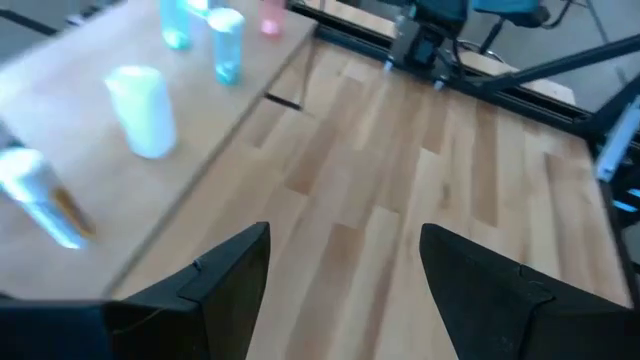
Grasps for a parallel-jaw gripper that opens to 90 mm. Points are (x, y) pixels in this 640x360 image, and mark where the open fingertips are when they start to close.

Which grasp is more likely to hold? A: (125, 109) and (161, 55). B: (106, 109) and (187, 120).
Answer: B

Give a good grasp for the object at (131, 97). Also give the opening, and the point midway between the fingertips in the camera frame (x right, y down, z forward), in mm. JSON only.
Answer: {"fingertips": [[104, 124], [187, 108]], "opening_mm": 54, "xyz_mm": [-122, -47, 225]}

